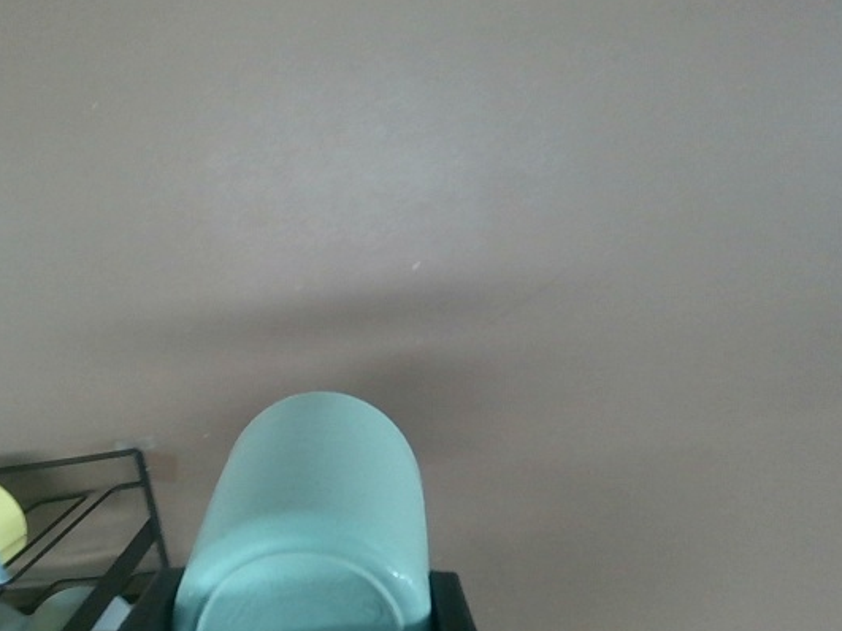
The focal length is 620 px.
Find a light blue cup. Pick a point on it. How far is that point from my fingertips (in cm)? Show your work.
Where the fingertips would meet: at (312, 601), depth ≈ 16.4 cm
Light blue cup: at (305, 593), depth ≈ 12.8 cm
Forward = object depth - fingertip depth = 12.8 - 16.4 = -3.6 cm
Right of the fingertips ≈ 0.1 cm
Down from the fingertips ≈ -1.5 cm
Straight-line distance = √(forward² + right² + down²) = √((-3.6)² + 0.1² + (-1.5)²) = 3.9 cm
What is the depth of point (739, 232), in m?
0.445
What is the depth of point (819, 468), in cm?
48.7
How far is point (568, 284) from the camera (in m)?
0.456
